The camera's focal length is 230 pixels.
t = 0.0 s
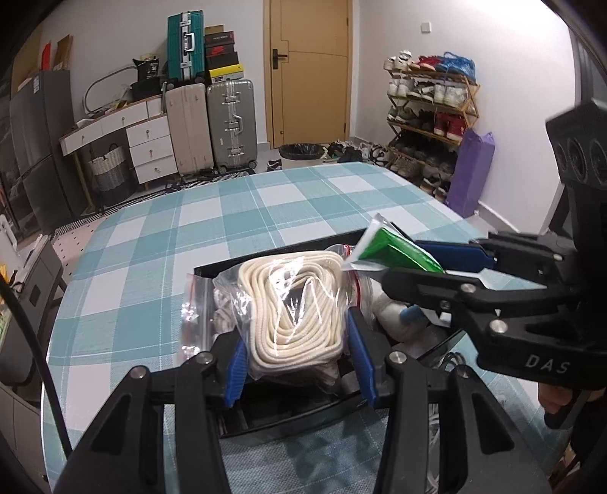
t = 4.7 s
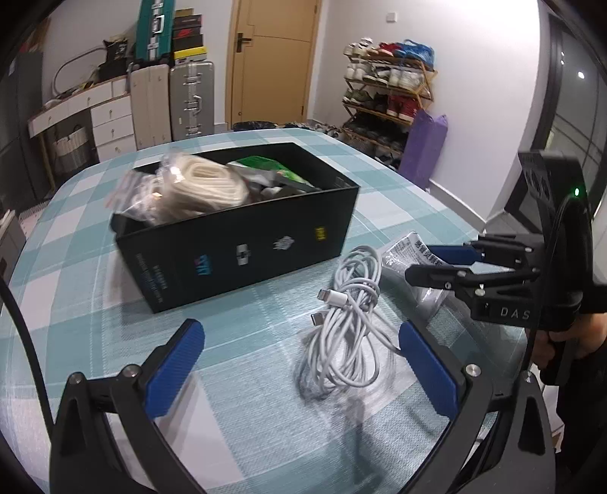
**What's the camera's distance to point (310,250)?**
about 0.19 m

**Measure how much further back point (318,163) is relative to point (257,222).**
about 0.06 m

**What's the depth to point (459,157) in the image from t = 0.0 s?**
about 1.04 m

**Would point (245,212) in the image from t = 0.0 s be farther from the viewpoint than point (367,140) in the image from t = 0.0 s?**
no

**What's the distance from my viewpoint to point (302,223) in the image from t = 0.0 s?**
about 0.34 m

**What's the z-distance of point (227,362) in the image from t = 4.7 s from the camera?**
about 0.13 m

